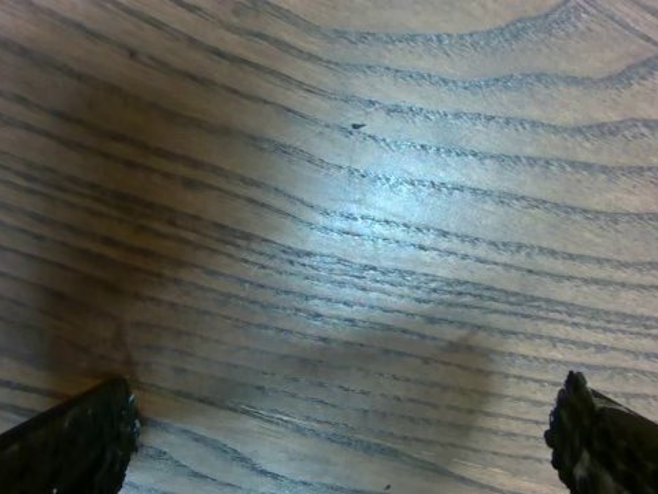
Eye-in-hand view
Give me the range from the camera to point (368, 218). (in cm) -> 10.5
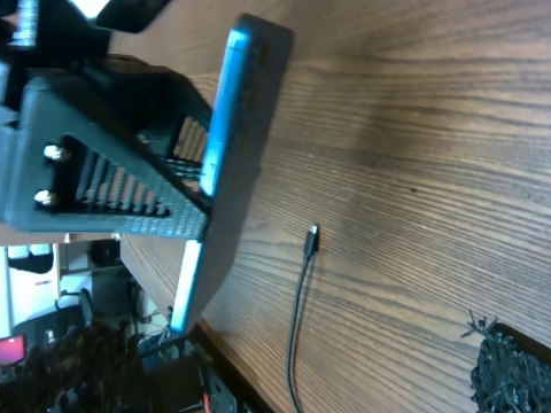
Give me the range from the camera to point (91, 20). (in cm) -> 17.5
